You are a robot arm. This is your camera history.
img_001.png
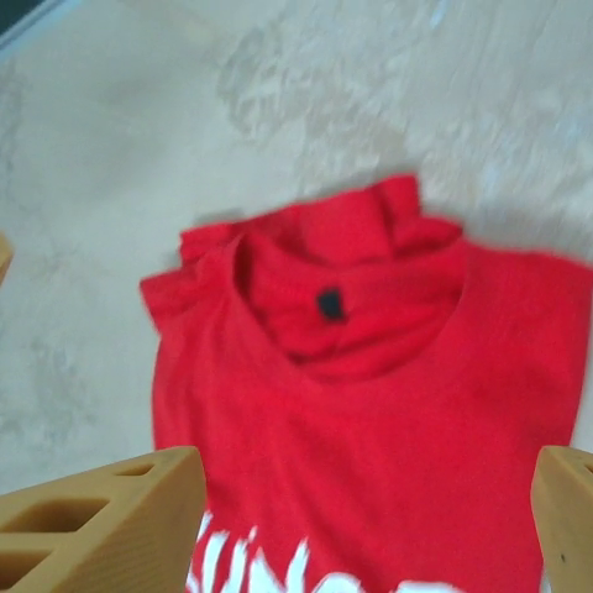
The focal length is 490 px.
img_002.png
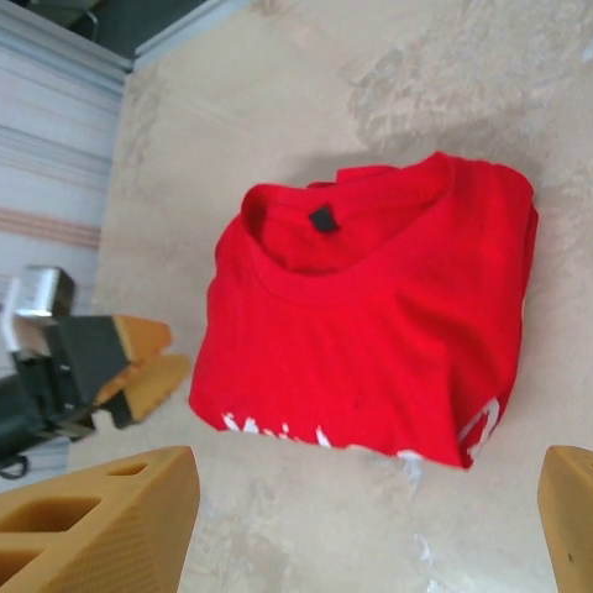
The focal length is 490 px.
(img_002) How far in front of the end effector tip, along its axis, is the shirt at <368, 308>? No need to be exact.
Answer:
I'd say 0.17 m.
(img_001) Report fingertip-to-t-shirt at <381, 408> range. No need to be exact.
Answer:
0.16 m in a straight line.
